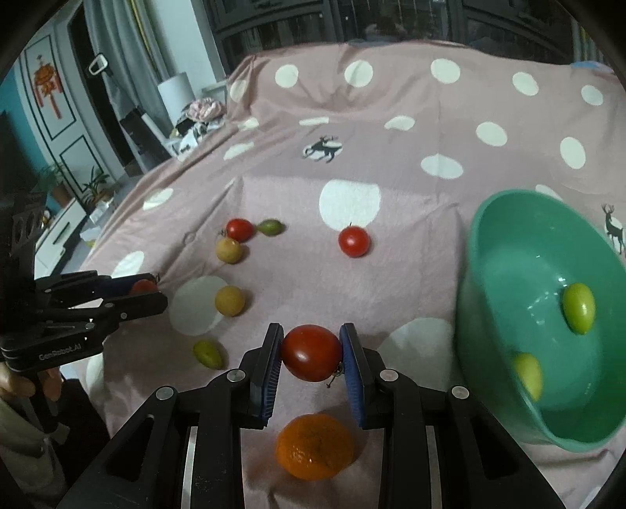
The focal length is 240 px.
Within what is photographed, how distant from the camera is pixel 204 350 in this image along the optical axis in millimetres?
174

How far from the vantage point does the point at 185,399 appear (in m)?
0.065

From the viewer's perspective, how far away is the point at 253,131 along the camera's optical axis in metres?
0.497

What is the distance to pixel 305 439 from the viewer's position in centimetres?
10.4

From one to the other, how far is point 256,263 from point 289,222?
6.3 centimetres

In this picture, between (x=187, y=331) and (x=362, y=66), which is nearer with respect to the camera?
(x=187, y=331)

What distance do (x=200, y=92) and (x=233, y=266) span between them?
1385mm

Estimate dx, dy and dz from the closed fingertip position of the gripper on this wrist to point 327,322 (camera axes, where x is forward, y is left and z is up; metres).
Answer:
(0.060, -0.012, -0.007)

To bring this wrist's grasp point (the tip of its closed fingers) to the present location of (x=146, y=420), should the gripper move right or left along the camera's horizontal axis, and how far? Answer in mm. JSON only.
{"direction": "left", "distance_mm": 50}

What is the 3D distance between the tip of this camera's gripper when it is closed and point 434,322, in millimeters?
83

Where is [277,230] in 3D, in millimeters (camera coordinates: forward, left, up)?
(263, 36, 41)

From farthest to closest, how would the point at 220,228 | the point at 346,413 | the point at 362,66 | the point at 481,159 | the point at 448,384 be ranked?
the point at 362,66 > the point at 481,159 > the point at 220,228 > the point at 346,413 > the point at 448,384

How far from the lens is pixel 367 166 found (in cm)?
32.5

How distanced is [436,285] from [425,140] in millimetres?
327

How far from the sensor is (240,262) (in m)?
0.250

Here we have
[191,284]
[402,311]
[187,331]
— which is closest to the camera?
[402,311]

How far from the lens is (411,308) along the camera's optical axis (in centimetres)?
16.4

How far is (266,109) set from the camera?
539mm

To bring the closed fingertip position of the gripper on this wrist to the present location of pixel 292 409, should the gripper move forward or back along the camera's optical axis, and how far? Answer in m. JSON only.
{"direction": "forward", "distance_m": 0.020}

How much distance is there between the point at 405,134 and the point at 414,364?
1.363 ft

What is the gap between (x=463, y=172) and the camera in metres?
0.286

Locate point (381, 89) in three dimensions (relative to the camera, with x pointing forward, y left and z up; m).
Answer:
(0.416, -0.159, 0.401)

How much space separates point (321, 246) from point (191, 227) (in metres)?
0.157

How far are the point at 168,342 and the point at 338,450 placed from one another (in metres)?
0.181

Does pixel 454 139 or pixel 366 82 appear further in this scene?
pixel 366 82

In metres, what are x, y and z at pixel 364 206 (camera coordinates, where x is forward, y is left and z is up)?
(0.247, -0.057, 0.065)

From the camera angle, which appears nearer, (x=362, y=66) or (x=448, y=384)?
(x=448, y=384)
